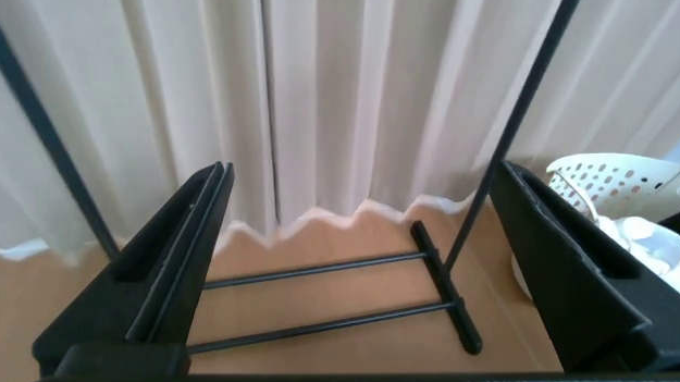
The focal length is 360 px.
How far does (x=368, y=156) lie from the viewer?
3.232ft

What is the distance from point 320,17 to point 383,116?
0.312m

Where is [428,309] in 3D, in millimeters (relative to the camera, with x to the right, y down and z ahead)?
(227, 305, 915)

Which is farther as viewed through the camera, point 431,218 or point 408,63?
point 431,218

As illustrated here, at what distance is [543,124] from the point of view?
1.026 m

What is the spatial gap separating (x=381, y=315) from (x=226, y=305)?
392mm

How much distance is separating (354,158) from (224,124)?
330mm

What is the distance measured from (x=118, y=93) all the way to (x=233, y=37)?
0.270 metres

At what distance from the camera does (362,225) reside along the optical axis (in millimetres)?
1128

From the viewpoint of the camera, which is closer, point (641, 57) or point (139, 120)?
point (139, 120)

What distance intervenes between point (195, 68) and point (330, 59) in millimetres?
279

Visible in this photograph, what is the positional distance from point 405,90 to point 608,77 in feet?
1.887

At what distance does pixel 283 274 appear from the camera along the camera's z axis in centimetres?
96.4

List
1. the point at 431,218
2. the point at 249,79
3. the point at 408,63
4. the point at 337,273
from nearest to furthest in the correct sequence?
1. the point at 249,79
2. the point at 408,63
3. the point at 337,273
4. the point at 431,218

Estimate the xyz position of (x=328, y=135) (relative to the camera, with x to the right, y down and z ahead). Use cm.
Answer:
(-3.0, -14.0, 90.0)

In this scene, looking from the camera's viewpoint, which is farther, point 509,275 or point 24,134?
point 509,275

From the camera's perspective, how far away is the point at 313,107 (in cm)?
84.0

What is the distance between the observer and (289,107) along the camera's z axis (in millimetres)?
796

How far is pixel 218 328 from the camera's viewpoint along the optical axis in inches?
33.48

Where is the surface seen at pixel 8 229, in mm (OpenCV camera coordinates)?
(-872, 100, 915)

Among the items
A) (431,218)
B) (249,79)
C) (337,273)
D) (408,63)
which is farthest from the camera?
(431,218)

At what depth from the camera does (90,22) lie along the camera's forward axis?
61.9 cm

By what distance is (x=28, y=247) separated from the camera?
3.169ft
